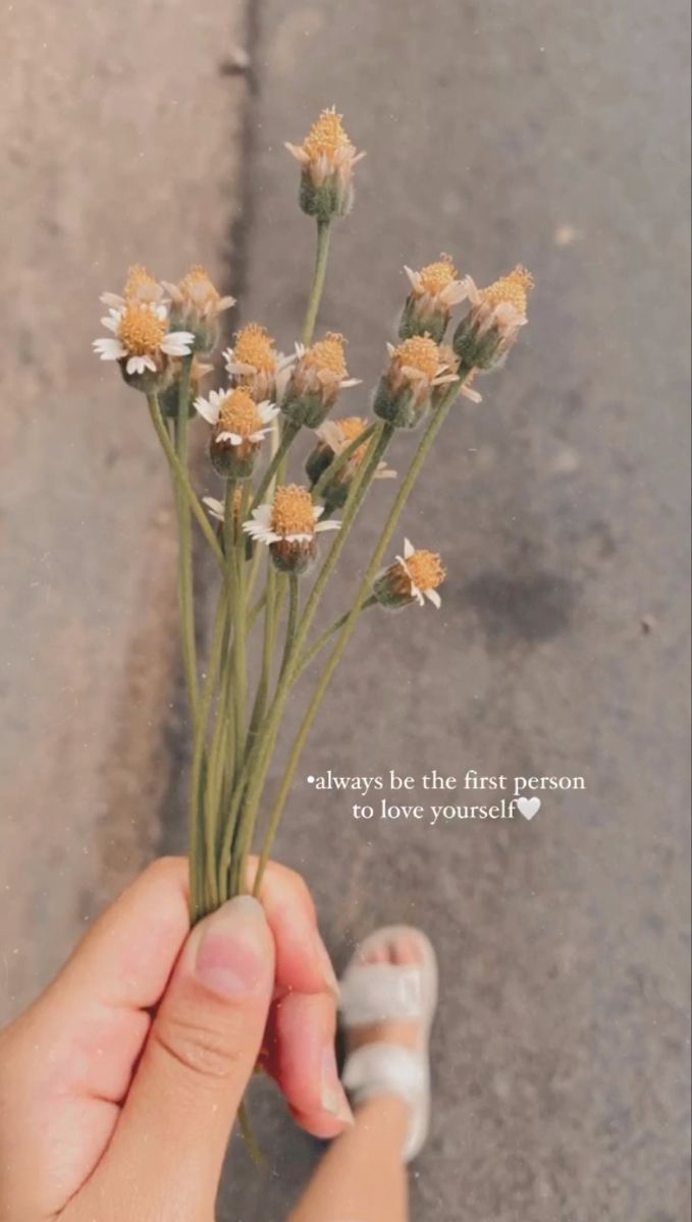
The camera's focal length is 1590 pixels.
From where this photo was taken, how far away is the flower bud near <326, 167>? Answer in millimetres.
The camera is 296 mm from the flower bud near <326, 167>.
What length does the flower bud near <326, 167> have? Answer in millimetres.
It measures roughly 21 mm.
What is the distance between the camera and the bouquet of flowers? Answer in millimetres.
Around 292 mm.
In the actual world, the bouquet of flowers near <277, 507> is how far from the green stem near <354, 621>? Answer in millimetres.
Roughly 33 mm.
